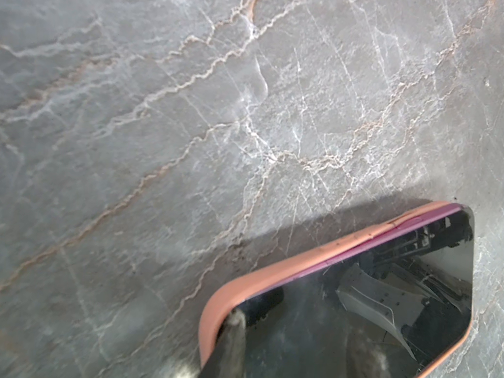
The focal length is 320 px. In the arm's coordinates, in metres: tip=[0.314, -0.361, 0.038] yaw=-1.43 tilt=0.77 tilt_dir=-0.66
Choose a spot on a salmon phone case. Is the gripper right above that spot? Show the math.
Salmon phone case: pixel (271, 276)
Going straight down, the gripper lands at: (260, 319)
Gap right in the image ~ 0.004 m
Gap up in the image ~ 0.013 m
Image right, in the arm's axes = (cos(yaw), sin(yaw)) = (cos(-1.43), sin(-1.43)) = (0.140, -0.990)
Image up, in the arm's axes = (-sin(yaw), cos(yaw)) = (0.990, 0.140)
Move = gap right * image right + gap up * image up = 0.004 * (0.140, -0.990) + 0.013 * (0.990, 0.140) = (0.013, -0.002) m
Goal = tip + move = (0.314, -0.361) + (0.013, -0.002) = (0.327, -0.363) m
Distance to move = sqrt(0.013**2 + (-0.002)**2) = 0.013 m
Lined up (within 0.02 m)? 0.013 < 0.02, so yes
